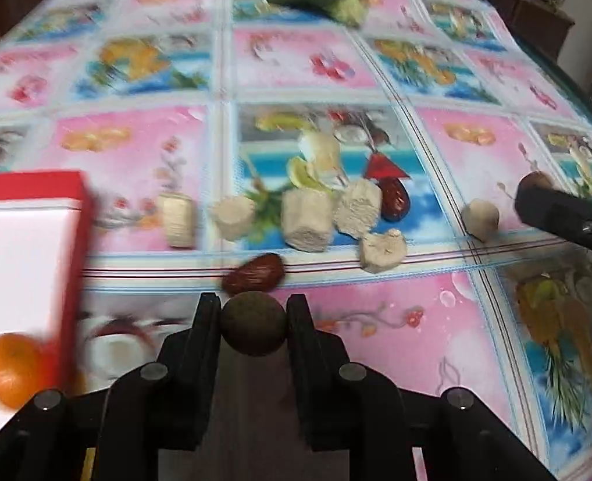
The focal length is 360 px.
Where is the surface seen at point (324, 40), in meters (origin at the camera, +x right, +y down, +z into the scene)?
(0.035, -0.207, 0.333)

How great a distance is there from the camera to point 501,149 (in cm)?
26.0

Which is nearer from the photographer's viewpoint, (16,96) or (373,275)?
(373,275)

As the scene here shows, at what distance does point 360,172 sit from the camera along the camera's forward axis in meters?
0.222

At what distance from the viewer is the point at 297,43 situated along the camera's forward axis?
31.9 cm

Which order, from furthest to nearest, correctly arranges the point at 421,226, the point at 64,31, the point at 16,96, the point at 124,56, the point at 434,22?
the point at 434,22, the point at 64,31, the point at 124,56, the point at 16,96, the point at 421,226

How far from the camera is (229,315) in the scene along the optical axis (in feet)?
0.363

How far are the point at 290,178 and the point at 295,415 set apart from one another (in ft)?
0.436

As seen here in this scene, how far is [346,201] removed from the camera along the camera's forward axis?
0.177 m

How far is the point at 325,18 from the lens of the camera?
37.4 cm

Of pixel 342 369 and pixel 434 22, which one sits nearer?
pixel 342 369

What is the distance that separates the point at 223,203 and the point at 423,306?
0.114 metres

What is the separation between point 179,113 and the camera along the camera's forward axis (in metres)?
0.236

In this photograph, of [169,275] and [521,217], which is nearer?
[521,217]

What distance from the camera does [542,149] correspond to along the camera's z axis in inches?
10.82

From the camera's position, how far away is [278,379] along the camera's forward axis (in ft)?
0.474

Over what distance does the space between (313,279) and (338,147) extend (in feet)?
0.330

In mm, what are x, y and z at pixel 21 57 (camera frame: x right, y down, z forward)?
(-299, -199, 271)

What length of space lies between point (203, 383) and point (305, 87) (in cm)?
24.9

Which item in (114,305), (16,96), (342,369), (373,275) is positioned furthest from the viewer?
(16,96)

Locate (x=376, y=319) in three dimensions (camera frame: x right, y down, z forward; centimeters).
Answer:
(3.9, 3.8, 16.6)

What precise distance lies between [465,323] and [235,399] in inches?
4.67

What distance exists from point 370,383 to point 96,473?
0.200ft
